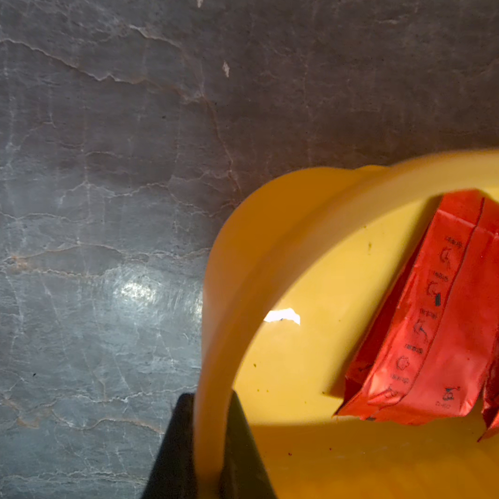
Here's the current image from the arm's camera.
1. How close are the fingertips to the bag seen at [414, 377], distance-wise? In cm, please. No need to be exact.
approx. 9 cm
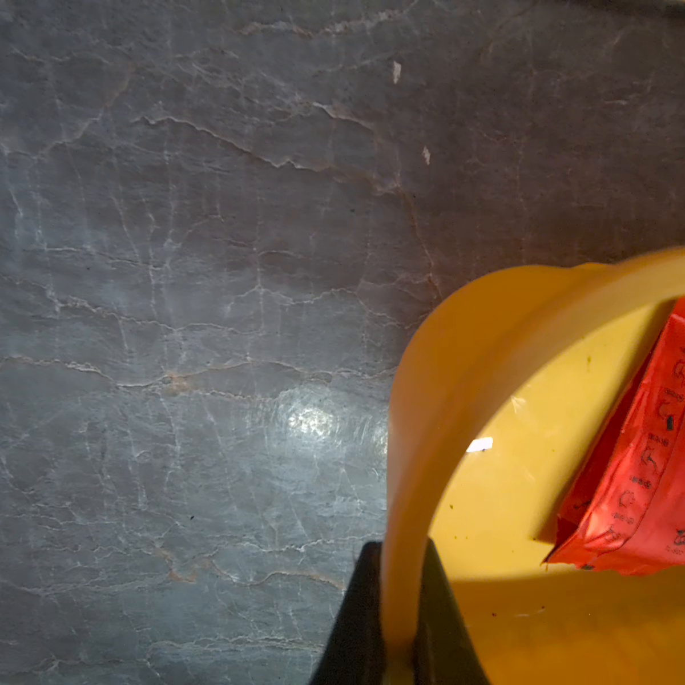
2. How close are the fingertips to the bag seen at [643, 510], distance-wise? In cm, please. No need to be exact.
approx. 9 cm
